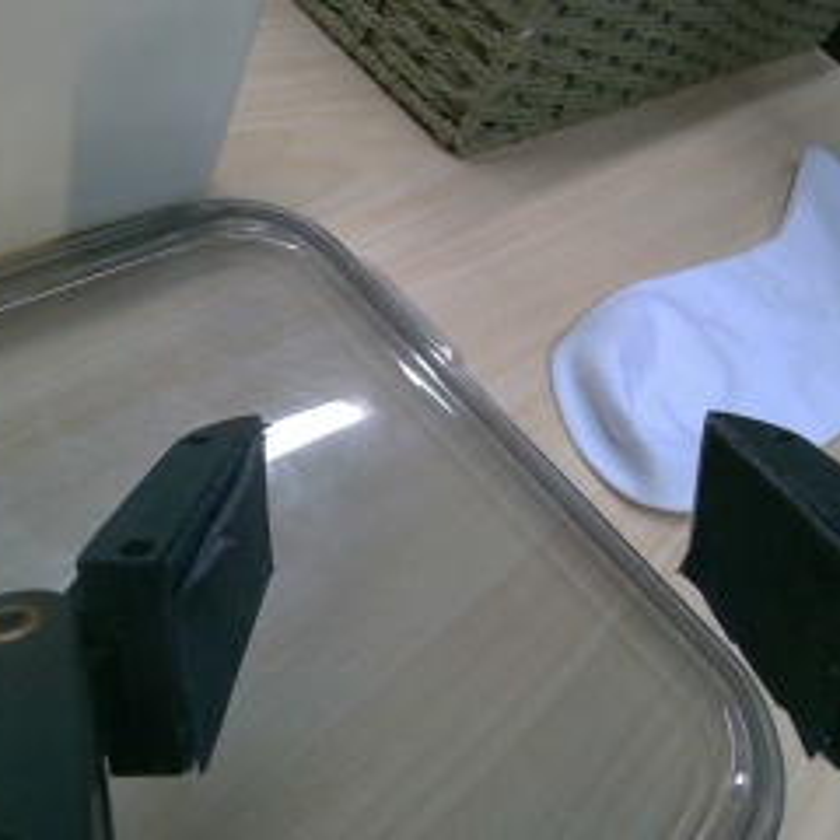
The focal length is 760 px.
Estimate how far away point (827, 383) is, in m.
0.279
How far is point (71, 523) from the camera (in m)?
0.150
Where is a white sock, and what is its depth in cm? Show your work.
Location: (778, 337)
Endpoints: (703, 266), (829, 438)
Apparent size = √((829 − 703)² + (438 − 266)²) = 213 px
Physical size ≈ 7.9 cm
Depth = focal length × physical size / apparent size = 760 × 7.9 / 213 = 28.2 cm
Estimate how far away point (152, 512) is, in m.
0.077
